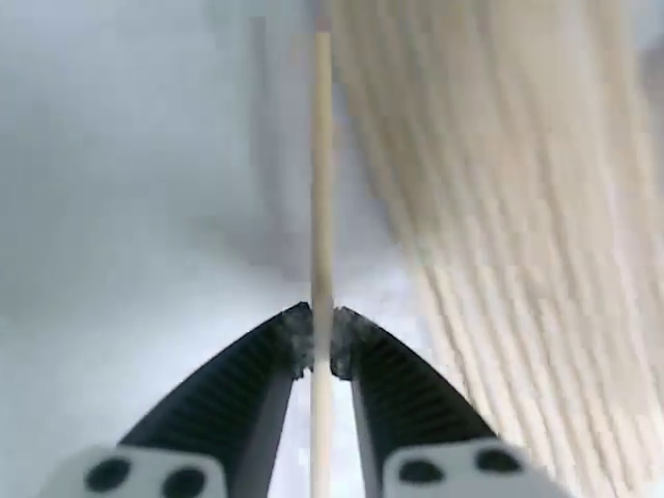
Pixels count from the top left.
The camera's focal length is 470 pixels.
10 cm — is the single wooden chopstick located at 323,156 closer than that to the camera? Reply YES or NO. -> NO
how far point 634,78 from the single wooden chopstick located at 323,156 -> 8.5 cm
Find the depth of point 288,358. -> 11.4 cm
